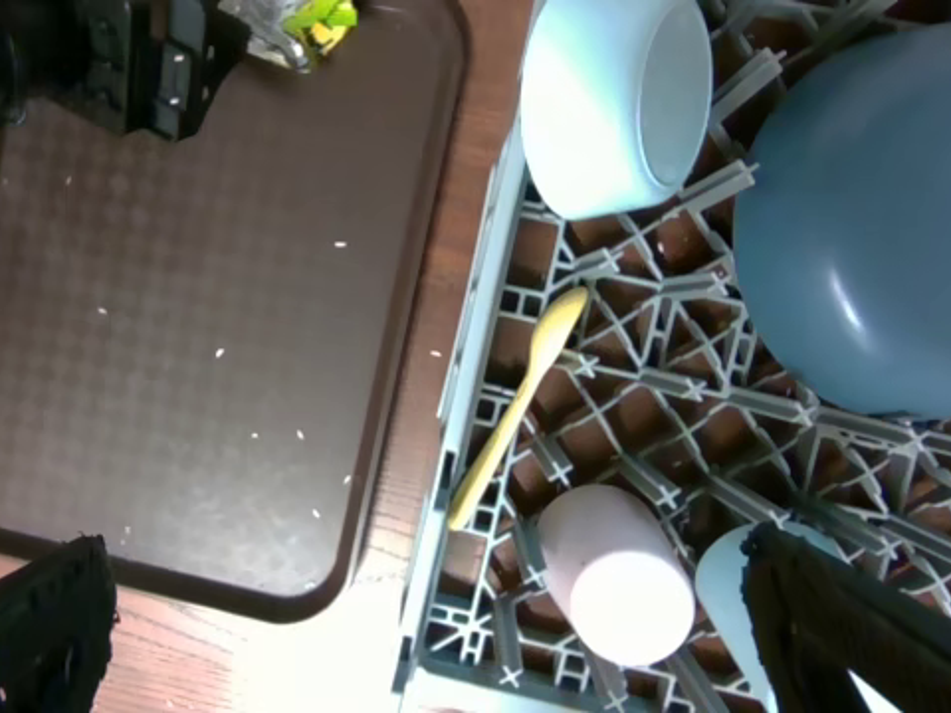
Question: Which do the jaws come closer to, the yellow spoon or the brown tray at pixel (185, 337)?
[A] the brown tray
[B] the yellow spoon
Answer: B

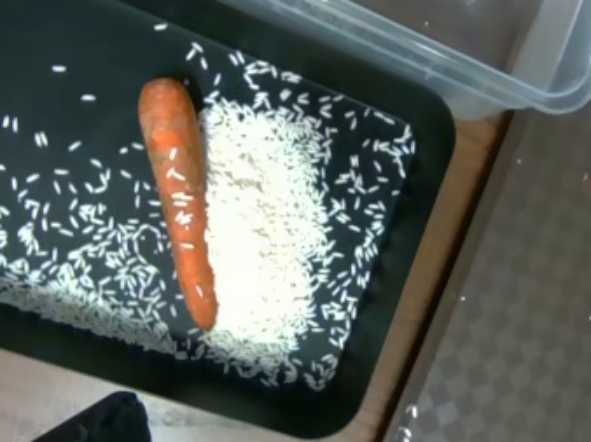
Question: Which do the jaws come closer to, the rice or the black tray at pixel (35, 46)?
[A] the rice
[B] the black tray
Answer: A

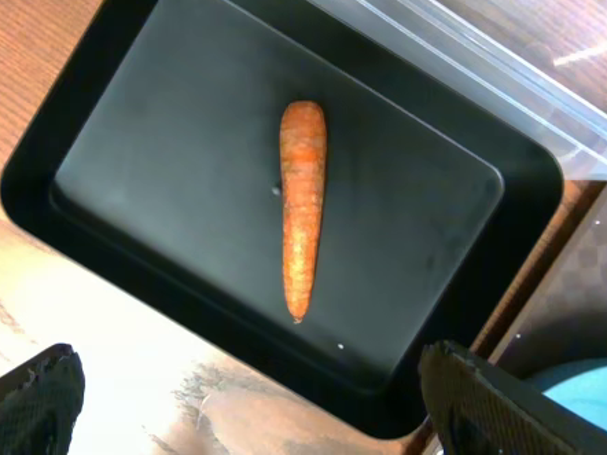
Question: Which do the jaws come closer to, the carrot or the black tray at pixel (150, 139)?
[A] the black tray
[B] the carrot
Answer: B

